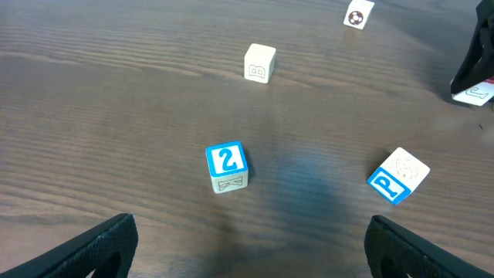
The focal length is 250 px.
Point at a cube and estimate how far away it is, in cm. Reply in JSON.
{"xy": [400, 174], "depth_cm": 19.9}
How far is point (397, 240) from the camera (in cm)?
7.6
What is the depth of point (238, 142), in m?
0.212
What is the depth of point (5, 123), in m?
0.258
